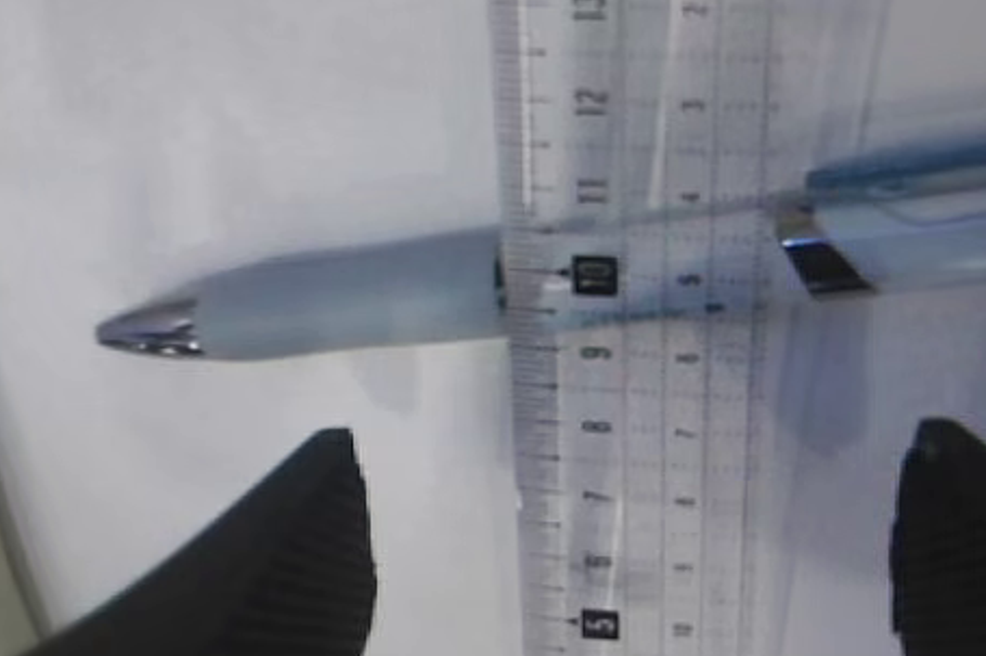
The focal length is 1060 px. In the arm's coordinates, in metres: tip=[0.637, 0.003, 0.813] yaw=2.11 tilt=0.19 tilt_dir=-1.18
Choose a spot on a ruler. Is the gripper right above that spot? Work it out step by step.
Ruler: at (633, 185)
Where the gripper would land: (637, 409)
Offset right in the image ≈ -0.001 m
Offset up in the image ≈ 0.029 m
Image right, in the arm's axes = (cos(yaw), sin(yaw)) = (cos(2.11), sin(2.11)) = (-0.513, 0.858)
Image up, in the arm's axes = (-sin(yaw), cos(yaw)) = (-0.858, -0.513)
Move = offset right × image right + offset up × image up = -0.001 × (-0.513, 0.858) + 0.029 × (-0.858, -0.513) = (-0.024, -0.016) m
Target = tip + move = (0.637, 0.003) + (-0.024, -0.016) = (0.613, -0.013) m
Distance to move = √((-0.024)² + (-0.016)²) = 0.029 m
Lined up (within 0.02 m)? 0.029 ≥ 0.02, so no
